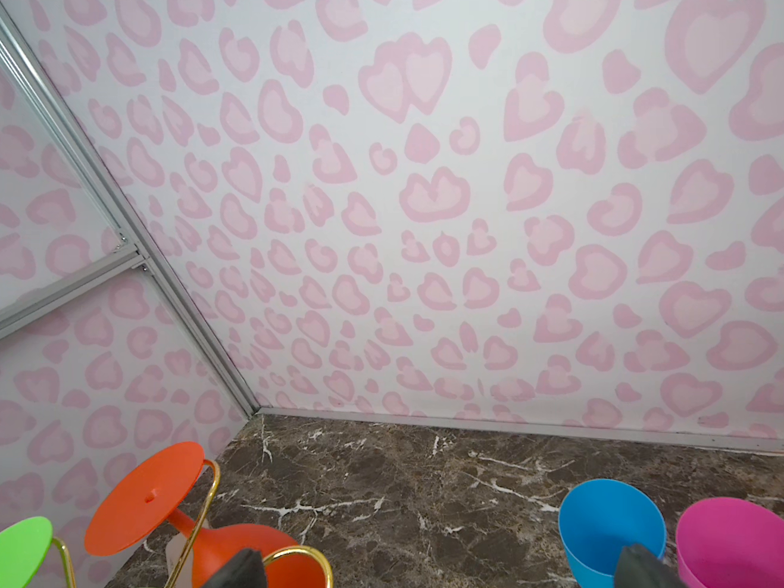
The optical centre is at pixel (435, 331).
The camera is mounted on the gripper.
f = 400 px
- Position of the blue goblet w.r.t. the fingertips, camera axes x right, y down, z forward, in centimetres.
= (16.3, 10.3, 28.0)
